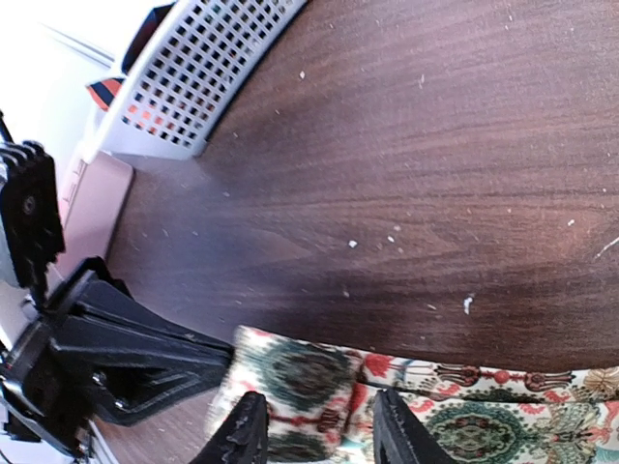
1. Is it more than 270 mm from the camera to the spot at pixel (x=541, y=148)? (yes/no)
no
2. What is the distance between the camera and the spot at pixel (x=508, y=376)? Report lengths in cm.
approximately 9.6 cm
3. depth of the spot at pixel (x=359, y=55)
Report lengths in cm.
approximately 20.7 cm
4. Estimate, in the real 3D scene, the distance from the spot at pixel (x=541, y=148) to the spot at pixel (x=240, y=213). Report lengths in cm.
approximately 19.6 cm
